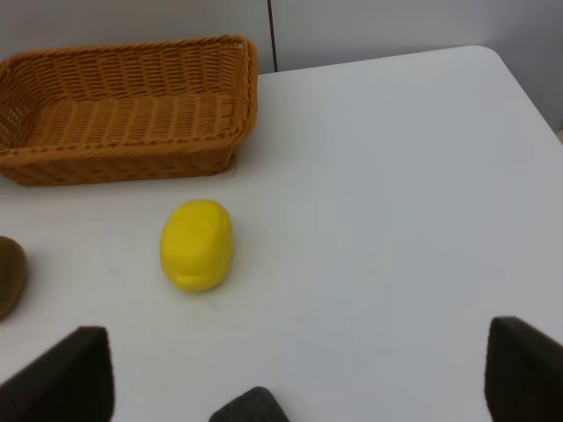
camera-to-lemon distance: 42.0cm
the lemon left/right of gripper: Left
